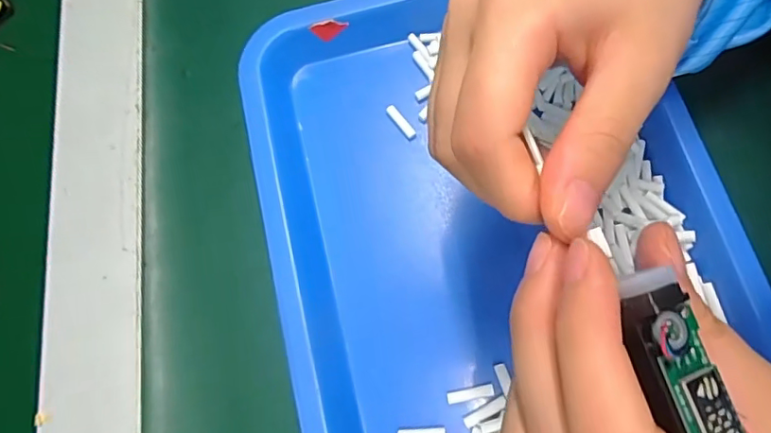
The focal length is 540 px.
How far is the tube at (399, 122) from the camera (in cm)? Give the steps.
Edges: (387, 106), (414, 138)
Physical size ≈ 2.4 cm
Apparent size = sqrt((414 - 387)^2 + (138 - 106)^2) = 42 px
Distance from the camera = focal length * physical size / apparent size = 540 * 2.4 / 42 = 30.9 cm
